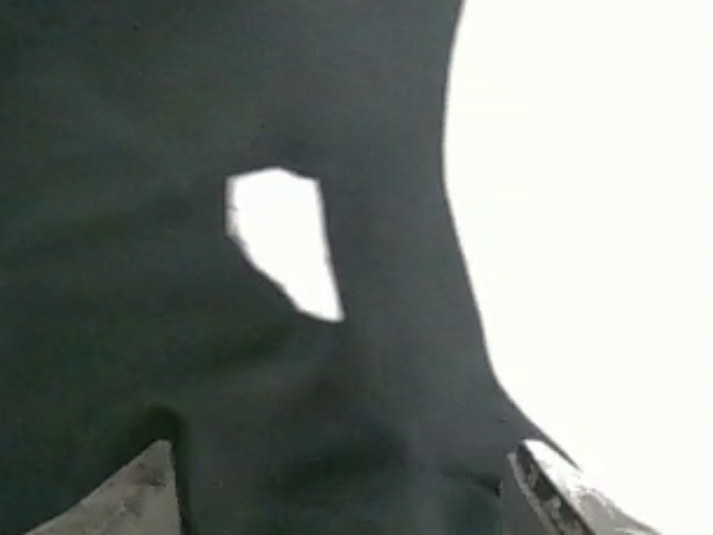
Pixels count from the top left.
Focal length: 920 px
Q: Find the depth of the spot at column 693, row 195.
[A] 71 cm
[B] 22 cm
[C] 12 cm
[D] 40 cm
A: B
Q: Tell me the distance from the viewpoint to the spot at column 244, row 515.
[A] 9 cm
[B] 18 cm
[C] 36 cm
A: B
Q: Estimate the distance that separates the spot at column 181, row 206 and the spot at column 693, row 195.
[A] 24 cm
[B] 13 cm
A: B
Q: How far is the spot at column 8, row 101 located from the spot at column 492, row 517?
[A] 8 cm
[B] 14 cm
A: B
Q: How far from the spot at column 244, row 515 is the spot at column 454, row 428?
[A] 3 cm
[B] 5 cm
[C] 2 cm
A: B
